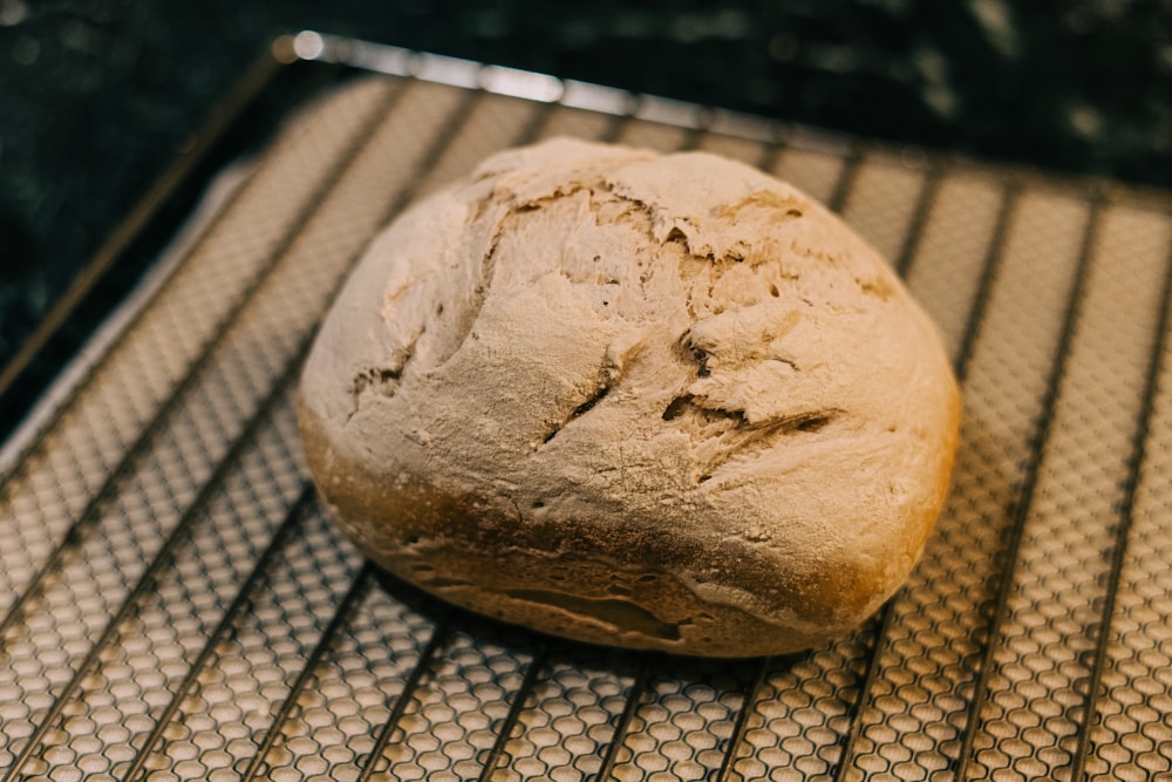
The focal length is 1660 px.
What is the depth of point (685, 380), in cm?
50.5
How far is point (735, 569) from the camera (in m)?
0.503
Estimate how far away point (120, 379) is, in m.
0.646
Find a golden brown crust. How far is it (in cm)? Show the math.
Pixel: (632, 405)
Opposite edges: (313, 353), (951, 456)
Span in pixels = sqrt((951 - 313)**2 + (456 - 353)**2) = 646 px
Real span ~ 20.0 cm
Distance = focal length * real span / span in pixels = 1660 * 20.0 / 646 = 51.4 cm
